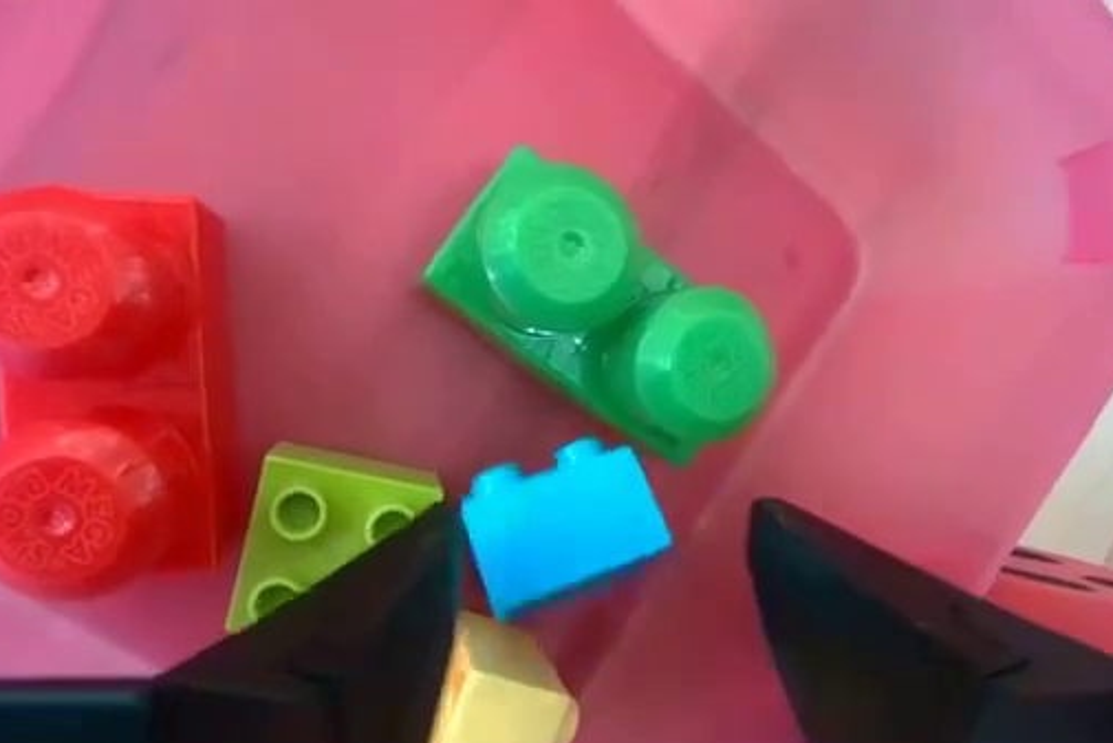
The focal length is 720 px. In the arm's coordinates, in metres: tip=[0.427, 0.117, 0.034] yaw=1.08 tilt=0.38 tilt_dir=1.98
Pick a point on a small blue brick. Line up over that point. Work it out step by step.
Small blue brick: pixel (567, 525)
Going straight down, the gripper lands at: (581, 506)
Error right in the image ≈ -0.003 m
Error up in the image ≈ -0.004 m
Image right, in the arm's axes = (cos(yaw), sin(yaw)) = (cos(1.08), sin(1.08)) = (0.471, 0.882)
Image up, in the arm's axes = (-sin(yaw), cos(yaw)) = (-0.882, 0.471)
Move = error right * image right + error up * image up = -0.003 * (0.471, 0.882) + (-0.004) * (-0.882, 0.471) = (0.002, -0.005) m
New position = tip + move = (0.427, 0.117) + (0.002, -0.005) = (0.429, 0.112) m
Distance to move = sqrt(0.002^2 + (-0.005)^2) = 0.005 m
Lined up to begin with (within 0.02 m)? 0.005 < 0.02, so yes
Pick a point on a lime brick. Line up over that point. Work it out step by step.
Lime brick: pixel (331, 530)
Going straight down, the gripper lands at: (581, 506)
Error right in the image ≈ -0.043 m
Error up in the image ≈ -0.004 m
Image right, in the arm's axes = (cos(yaw), sin(yaw)) = (cos(1.08), sin(1.08)) = (0.471, 0.882)
Image up, in the arm's axes = (-sin(yaw), cos(yaw)) = (-0.882, 0.471)
Move = error right * image right + error up * image up = -0.043 * (0.471, 0.882) + (-0.004) * (-0.882, 0.471) = (-0.017, -0.040) m
New position = tip + move = (0.427, 0.117) + (-0.017, -0.040) = (0.410, 0.077) m
Distance to move = sqrt((-0.017)^2 + (-0.040)^2) = 0.043 m
Lined up to begin with (within 0.02 m)? 0.043 >= 0.02, so no
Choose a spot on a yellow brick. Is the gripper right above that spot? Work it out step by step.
Yellow brick: pixel (494, 706)
Going straight down, the gripper lands at: (581, 506)
Error right in the image ≈ -0.016 m
Error up in the image ≈ -0.034 m
Image right, in the arm's axes = (cos(yaw), sin(yaw)) = (cos(1.08), sin(1.08)) = (0.471, 0.882)
Image up, in the arm's axes = (-sin(yaw), cos(yaw)) = (-0.882, 0.471)
Move = error right * image right + error up * image up = -0.016 * (0.471, 0.882) + (-0.034) * (-0.882, 0.471) = (0.022, -0.030) m
New position = tip + move = (0.427, 0.117) + (0.022, -0.030) = (0.449, 0.087) m
Distance to move = sqrt(0.022^2 + (-0.030)^2) = 0.037 m
Lined up (within 0.02 m)? 0.037 >= 0.02, so no
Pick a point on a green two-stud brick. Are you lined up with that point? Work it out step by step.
Green two-stud brick: pixel (604, 309)
Going straight down, the gripper lands at: (581, 506)
Error right in the image ≈ 0.001 m
Error up in the image ≈ 0.034 m
Image right, in the arm's axes = (cos(yaw), sin(yaw)) = (cos(1.08), sin(1.08)) = (0.471, 0.882)
Image up, in the arm's axes = (-sin(yaw), cos(yaw)) = (-0.882, 0.471)
Move = error right * image right + error up * image up = 0.001 * (0.471, 0.882) + 0.034 * (-0.882, 0.471) = (-0.030, 0.017) m
New position = tip + move = (0.427, 0.117) + (-0.030, 0.017) = (0.397, 0.134) m
Distance to move = sqrt((-0.030)^2 + 0.017^2) = 0.034 m
Lined up (within 0.02 m)? 0.034 >= 0.02, so no
